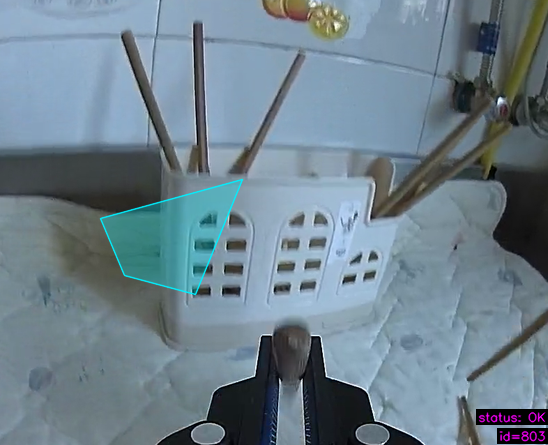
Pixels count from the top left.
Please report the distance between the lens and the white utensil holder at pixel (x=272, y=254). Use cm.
30.9
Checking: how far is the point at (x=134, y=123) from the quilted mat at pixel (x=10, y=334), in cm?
22.9
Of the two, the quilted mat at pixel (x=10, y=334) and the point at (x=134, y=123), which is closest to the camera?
quilted mat at pixel (x=10, y=334)
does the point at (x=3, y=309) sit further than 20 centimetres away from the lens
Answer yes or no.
yes
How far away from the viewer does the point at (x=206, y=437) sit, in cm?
7.5
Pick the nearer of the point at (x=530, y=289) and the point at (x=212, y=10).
point at (x=212, y=10)
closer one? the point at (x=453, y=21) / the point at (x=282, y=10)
point at (x=282, y=10)
